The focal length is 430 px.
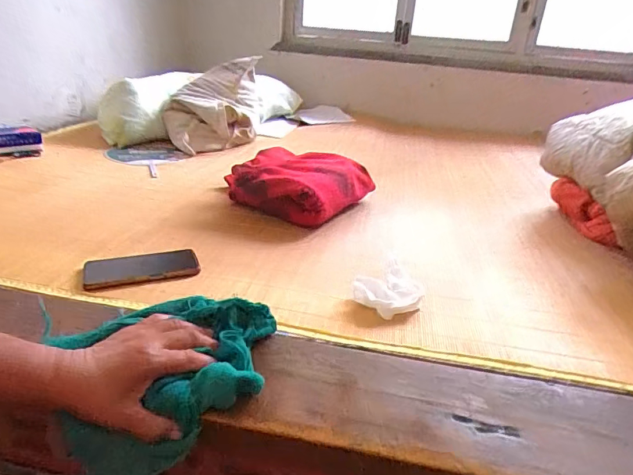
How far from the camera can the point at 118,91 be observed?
1428 mm

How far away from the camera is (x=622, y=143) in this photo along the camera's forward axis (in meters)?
0.903

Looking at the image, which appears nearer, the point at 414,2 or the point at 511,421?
the point at 511,421

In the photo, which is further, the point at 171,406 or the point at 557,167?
the point at 557,167

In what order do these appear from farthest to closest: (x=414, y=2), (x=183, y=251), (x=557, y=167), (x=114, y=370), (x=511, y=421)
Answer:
(x=414, y=2) → (x=557, y=167) → (x=183, y=251) → (x=511, y=421) → (x=114, y=370)

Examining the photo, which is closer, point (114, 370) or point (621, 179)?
point (114, 370)

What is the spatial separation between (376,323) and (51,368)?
36.9cm

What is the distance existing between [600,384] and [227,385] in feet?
1.342

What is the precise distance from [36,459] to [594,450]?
58.0 cm

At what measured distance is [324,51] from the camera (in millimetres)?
2122

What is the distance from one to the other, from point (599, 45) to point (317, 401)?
267.0cm

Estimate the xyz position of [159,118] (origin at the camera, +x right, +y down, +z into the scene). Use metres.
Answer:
(-0.508, -0.387, 1.408)

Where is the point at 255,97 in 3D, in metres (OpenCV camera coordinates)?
(-0.245, -0.558, 1.734)

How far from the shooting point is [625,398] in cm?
46.0

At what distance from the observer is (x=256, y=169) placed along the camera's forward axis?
911mm

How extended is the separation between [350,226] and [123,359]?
0.596 metres

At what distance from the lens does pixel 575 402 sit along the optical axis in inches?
17.52

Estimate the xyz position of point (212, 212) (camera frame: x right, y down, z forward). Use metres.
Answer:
(-0.221, -0.052, 0.920)

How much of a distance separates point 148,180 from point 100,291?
53.8 cm

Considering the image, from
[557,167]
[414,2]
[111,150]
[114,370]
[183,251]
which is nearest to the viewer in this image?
[114,370]

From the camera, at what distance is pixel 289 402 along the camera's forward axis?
41.8 cm

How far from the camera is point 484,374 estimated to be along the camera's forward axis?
1.553 ft

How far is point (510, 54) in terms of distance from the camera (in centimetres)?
210.3
